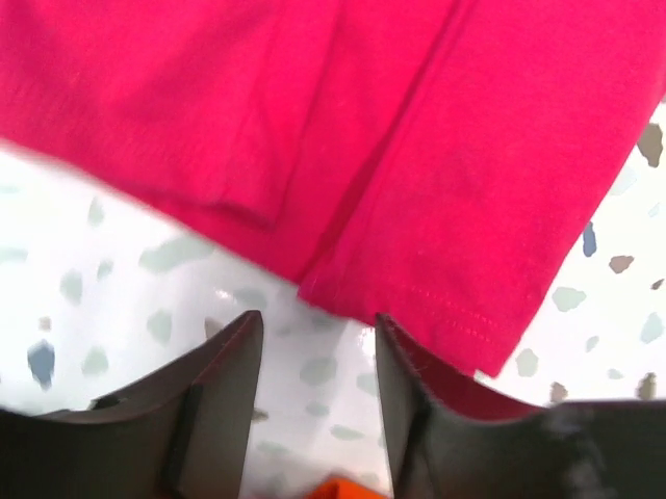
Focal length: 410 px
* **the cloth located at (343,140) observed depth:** 15.6 centimetres
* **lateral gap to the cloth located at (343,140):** Right by 1.0 centimetres
